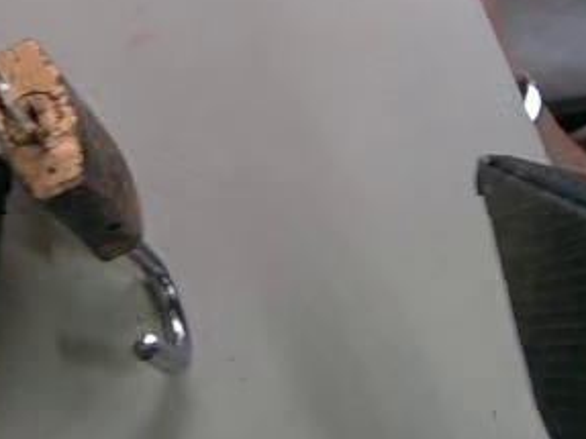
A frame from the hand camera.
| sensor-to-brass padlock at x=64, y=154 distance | 9.1 centimetres. |
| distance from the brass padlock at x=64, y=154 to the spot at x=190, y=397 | 5.0 centimetres. |
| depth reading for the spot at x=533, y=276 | 9.6 centimetres. |
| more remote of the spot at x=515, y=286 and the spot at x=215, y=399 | The spot at x=215, y=399. |
